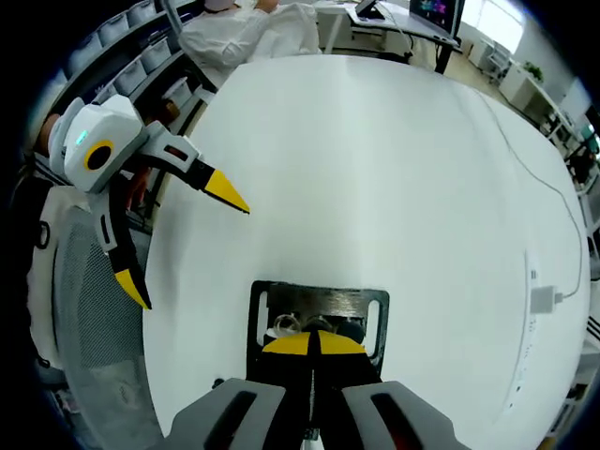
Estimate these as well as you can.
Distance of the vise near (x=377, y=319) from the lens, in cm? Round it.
It's 17 cm away.
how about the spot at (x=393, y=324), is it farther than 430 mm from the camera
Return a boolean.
False
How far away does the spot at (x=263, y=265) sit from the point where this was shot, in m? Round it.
Roughly 0.20 m.
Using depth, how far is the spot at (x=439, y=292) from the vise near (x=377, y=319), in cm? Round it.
It's about 8 cm.
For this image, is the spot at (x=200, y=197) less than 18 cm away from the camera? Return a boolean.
False
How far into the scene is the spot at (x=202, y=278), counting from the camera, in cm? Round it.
That's 20 cm.
